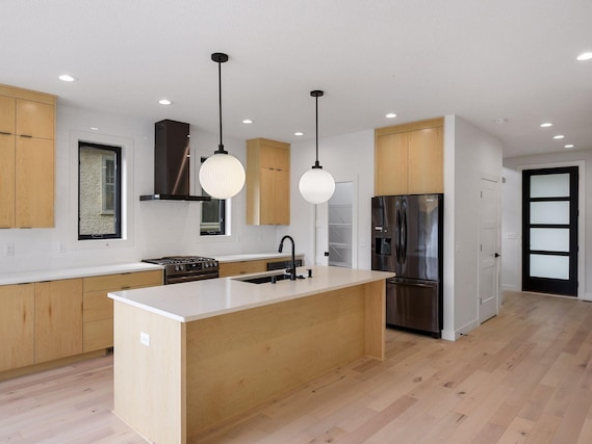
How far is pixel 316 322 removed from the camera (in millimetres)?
3591

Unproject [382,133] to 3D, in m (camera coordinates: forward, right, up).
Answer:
(5.41, 1.17, 1.20)

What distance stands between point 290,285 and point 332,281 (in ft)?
1.36

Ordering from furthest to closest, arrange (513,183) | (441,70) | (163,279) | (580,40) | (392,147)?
(513,183)
(392,147)
(163,279)
(441,70)
(580,40)

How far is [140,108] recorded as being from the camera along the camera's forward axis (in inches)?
174

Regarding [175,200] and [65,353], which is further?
[175,200]

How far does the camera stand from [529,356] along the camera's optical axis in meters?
4.30

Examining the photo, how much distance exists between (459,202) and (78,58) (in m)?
4.30

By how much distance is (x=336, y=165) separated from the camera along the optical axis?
19.4 feet

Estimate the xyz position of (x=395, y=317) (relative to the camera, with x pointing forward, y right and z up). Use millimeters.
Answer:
(5148, 1287, -1237)

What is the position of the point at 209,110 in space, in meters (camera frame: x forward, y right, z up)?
(4.53, -1.00, 1.29)

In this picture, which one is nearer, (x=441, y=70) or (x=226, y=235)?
(x=441, y=70)

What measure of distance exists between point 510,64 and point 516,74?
25 centimetres

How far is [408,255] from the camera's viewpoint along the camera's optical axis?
16.4ft

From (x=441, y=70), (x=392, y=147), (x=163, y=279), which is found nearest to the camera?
(x=441, y=70)

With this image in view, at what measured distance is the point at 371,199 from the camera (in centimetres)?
540

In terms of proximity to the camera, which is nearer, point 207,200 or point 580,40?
point 580,40

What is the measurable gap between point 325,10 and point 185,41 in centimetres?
101

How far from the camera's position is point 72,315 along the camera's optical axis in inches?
148

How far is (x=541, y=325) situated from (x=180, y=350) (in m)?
5.22

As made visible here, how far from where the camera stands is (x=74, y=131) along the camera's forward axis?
171 inches

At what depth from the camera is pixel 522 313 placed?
6220 mm

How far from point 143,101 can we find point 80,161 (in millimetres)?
1120
